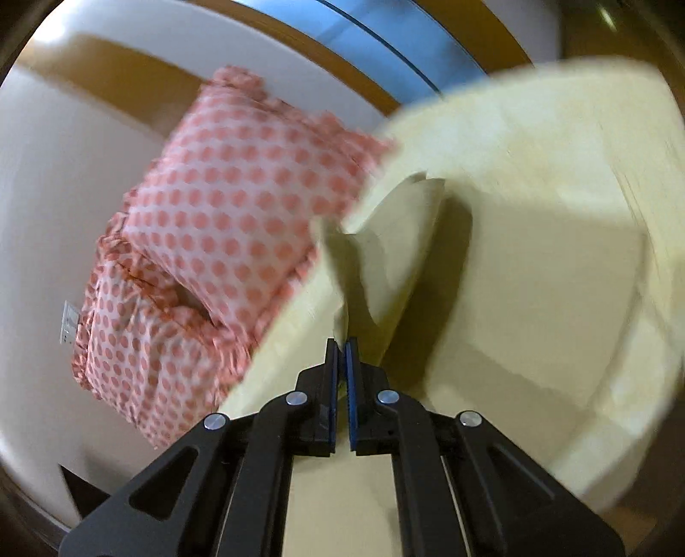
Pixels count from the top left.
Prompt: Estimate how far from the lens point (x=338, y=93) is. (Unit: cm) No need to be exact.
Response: Depth: 53 centimeters.

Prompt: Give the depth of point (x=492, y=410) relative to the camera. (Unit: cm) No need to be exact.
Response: 10 centimeters from the camera.

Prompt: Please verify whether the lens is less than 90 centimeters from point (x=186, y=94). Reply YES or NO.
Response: YES.

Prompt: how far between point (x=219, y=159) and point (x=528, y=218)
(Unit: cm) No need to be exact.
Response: 42 centimeters

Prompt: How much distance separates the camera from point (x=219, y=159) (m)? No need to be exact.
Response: Close to 0.36 meters.

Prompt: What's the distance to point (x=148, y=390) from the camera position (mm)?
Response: Depth: 444 millimeters.

